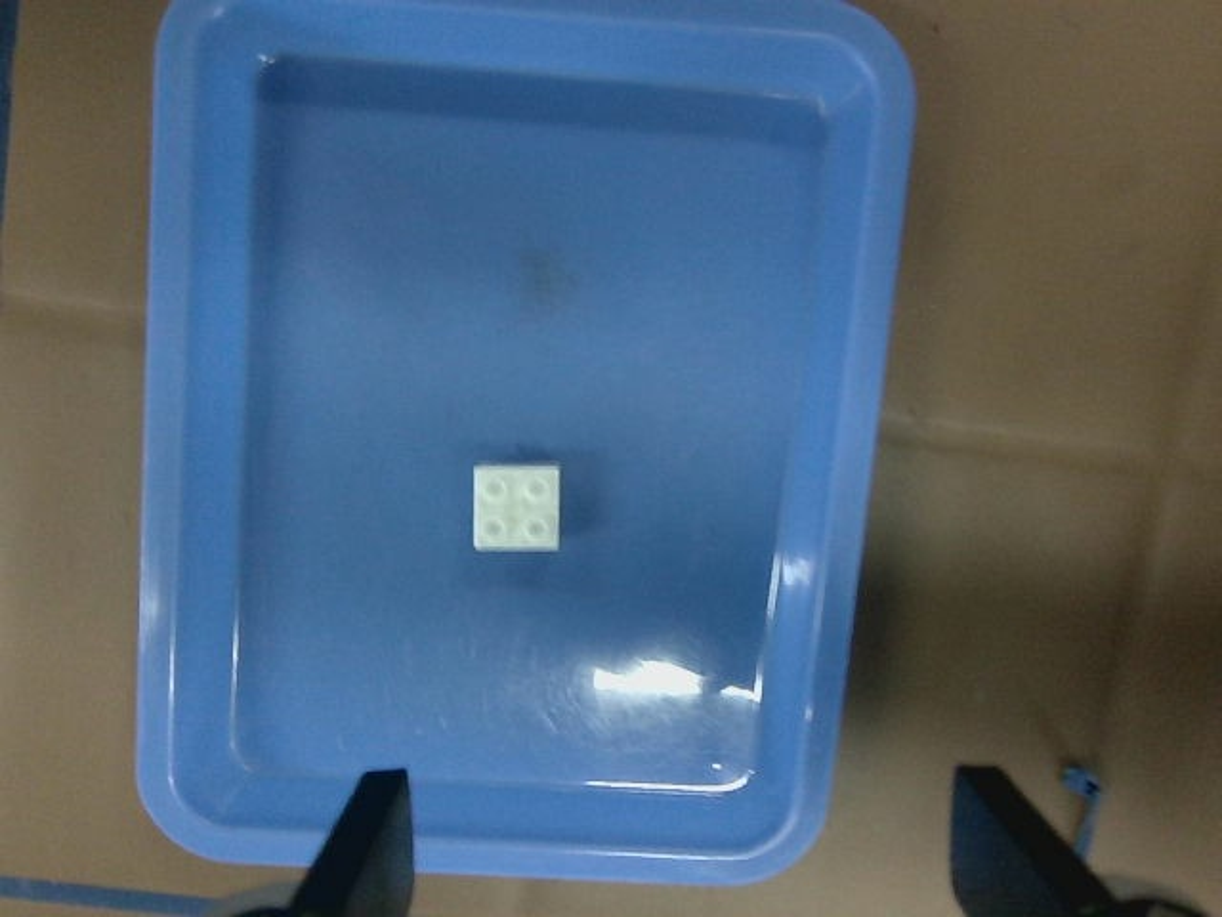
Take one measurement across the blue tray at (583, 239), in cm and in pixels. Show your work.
Actual size ≈ 27.2 cm
Edge pixels: (147, 421), (872, 445)
Size in the image = √((872 − 147)² + (445 − 421)²) = 725 px
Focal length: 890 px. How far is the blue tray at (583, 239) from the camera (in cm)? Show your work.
Distance = focal length × actual size ÷ size in the image = 890 × 27.2 ÷ 725 = 33.4 cm
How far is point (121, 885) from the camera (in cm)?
38.2
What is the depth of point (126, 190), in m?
0.342
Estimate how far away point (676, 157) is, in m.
0.347
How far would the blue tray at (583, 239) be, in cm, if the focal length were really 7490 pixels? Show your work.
Distance = focal length × actual size ÷ size in the image = 7490 × 27.2 ÷ 725 = 281.0 cm
